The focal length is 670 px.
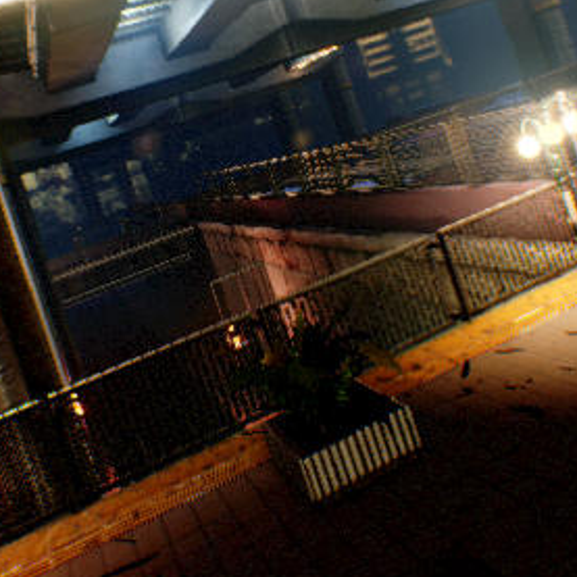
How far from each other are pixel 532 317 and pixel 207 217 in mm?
23859

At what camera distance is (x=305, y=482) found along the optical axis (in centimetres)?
602

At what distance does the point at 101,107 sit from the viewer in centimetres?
2904

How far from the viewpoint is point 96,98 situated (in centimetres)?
2758

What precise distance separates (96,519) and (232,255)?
857 inches

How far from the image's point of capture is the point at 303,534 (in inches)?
227

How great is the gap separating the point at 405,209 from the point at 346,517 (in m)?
9.36

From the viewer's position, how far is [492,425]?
20.9 feet

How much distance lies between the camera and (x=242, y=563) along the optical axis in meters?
5.66

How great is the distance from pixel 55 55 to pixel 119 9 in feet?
13.5

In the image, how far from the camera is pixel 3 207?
8.15 m

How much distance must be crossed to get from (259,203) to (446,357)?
51.5ft

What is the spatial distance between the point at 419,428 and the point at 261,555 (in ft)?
6.31

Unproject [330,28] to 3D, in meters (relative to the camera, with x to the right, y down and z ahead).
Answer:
(2.15, -13.42, 32.55)

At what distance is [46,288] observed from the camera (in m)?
29.3

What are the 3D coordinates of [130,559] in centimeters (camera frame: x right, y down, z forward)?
(-138, 220, 621)

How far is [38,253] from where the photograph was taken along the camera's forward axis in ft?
94.9

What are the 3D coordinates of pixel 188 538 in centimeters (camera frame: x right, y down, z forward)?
(-89, 203, 623)
